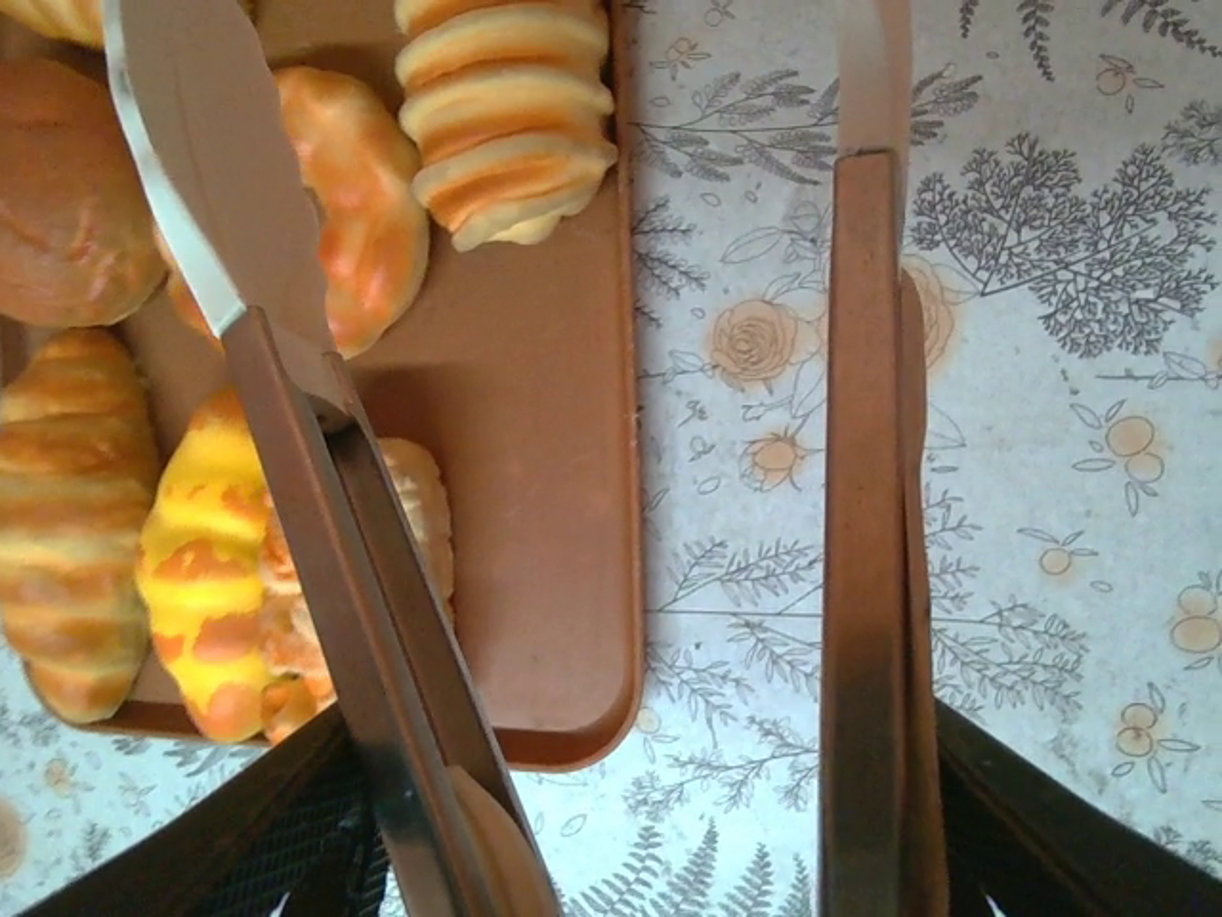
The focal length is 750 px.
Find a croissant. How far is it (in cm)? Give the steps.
Position in the image: (79, 447)
Endpoints: (79, 329), (79, 723)
Size in pixels = 723 - 329 = 394 px
Actual size ≈ 15.5 cm
Distance = focal length · actual size / size in pixels = 750 · 15.5 / 394 = 29.5 cm
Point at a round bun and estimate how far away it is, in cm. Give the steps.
Position in the image: (83, 262)
Endpoints: (83, 77), (83, 325)
Size in pixels = 325 - 77 = 248 px
Actual size ≈ 8.7 cm
Distance = focal length · actual size / size in pixels = 750 · 8.7 / 248 = 26.3 cm
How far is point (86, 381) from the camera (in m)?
0.28
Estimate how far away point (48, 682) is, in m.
0.28
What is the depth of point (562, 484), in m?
0.26
